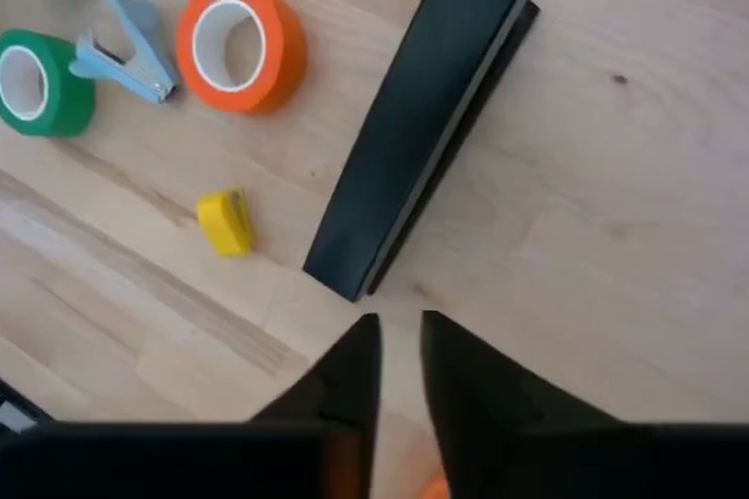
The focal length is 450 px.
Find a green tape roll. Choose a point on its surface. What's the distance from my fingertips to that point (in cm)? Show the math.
Where the fingertips would meet: at (400, 329), depth ≈ 10.9 cm
Green tape roll: at (43, 99), depth ≈ 27.2 cm
Forward = object depth − fingertip depth = 27.2 − 10.9 = 16.3 cm
Right of the fingertips ≈ -20.2 cm
Down from the fingertips ≈ -11.3 cm
Distance = √(forward² + right² + down²) = √(16.3² + (-20.2)² + (-11.3)²) = 28.3 cm
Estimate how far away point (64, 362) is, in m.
0.356
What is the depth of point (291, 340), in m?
0.276
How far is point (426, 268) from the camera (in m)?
0.235
